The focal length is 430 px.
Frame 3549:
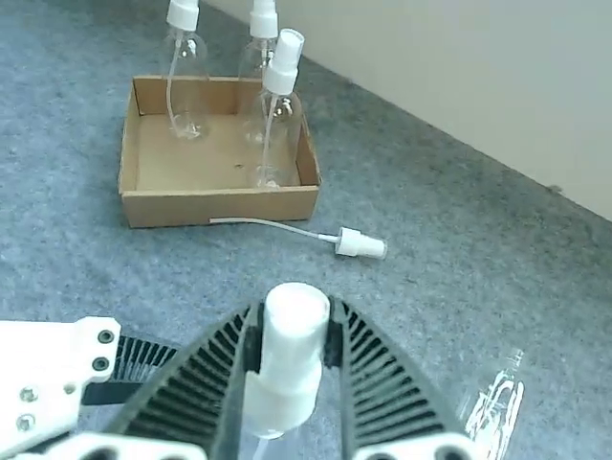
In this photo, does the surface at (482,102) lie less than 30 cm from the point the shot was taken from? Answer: no
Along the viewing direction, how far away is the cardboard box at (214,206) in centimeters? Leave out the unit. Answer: 34.0
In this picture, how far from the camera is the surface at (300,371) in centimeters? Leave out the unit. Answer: 13.0
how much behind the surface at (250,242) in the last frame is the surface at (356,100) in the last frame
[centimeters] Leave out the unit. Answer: 14.5
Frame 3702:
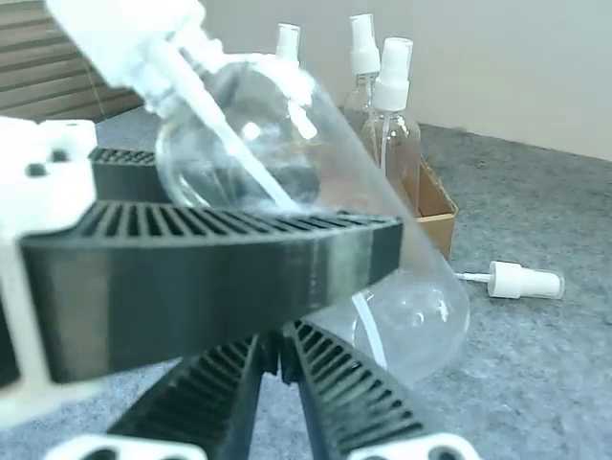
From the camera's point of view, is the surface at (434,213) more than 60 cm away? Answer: no
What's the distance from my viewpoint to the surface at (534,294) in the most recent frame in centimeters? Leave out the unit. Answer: 26.4
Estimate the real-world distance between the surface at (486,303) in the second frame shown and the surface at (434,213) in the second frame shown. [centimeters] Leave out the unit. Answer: 7.5
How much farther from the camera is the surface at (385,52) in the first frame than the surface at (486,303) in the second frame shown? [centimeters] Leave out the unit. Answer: 21.0
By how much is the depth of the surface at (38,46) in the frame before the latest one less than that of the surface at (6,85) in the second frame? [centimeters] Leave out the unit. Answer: 8.8
